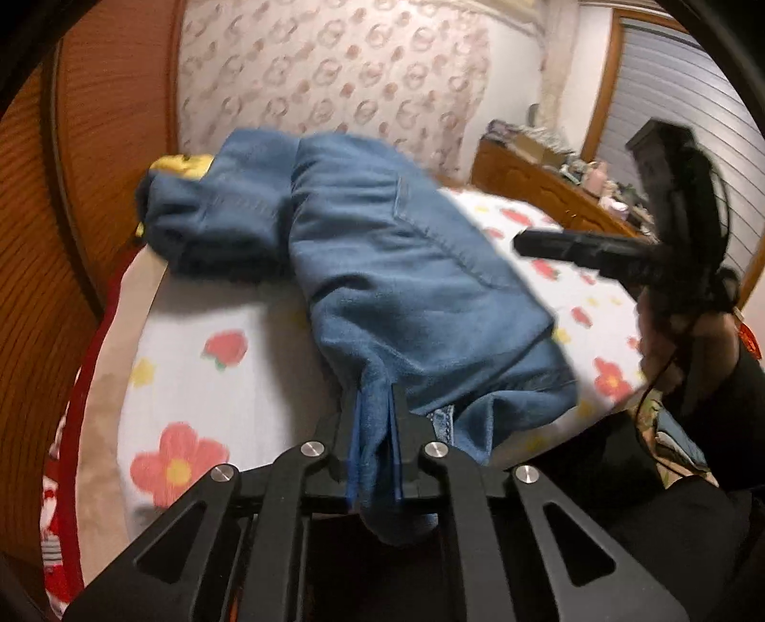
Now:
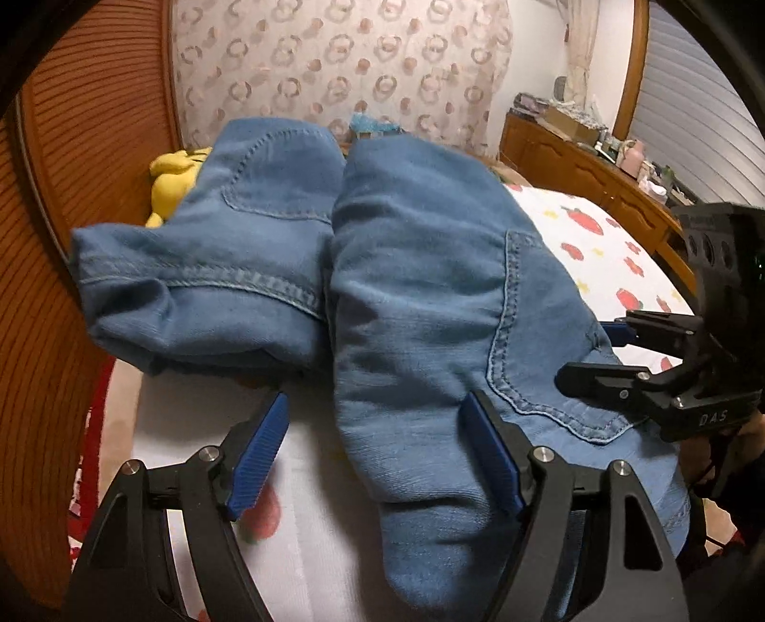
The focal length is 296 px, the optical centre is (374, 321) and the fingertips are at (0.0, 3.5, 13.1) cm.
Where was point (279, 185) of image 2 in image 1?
[266, 173]
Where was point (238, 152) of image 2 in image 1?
[240, 152]
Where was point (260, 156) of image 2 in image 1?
[256, 156]
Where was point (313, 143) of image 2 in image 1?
[291, 149]
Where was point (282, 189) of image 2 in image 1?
[268, 175]
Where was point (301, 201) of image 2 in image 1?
[281, 184]
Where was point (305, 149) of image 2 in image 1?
[286, 153]
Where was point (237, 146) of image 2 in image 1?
[240, 148]
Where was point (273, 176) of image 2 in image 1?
[263, 168]
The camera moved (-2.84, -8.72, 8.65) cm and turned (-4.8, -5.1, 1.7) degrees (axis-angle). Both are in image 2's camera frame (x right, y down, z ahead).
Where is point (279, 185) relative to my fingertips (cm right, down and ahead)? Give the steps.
Match in image 1: (266, 173)
Lens distortion: too large to triangulate
Depth by eye ≈ 20.3 cm
Right of the camera ≈ -7.3 cm
Down from the camera ≈ -10.5 cm
Offset = (right, down, depth) − fingertips = (-7.3, -10.5, 20.3) − (0.0, 3.5, 13.1) = (-7.3, -14.0, 7.2) cm
Is that point where the fingertips would close? no
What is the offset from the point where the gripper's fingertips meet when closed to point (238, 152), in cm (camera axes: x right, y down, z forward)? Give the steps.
Match in image 1: (240, 152)
Lens distortion: too large to triangulate
Depth by eye ≈ 21.8 cm
Right of the camera ≈ -12.5 cm
Down from the camera ≈ -15.5 cm
Offset = (right, down, depth) − fingertips = (-12.5, -15.5, 21.8) − (0.0, 3.5, 13.1) = (-12.5, -19.0, 8.7) cm
Is that point where the fingertips would close? no
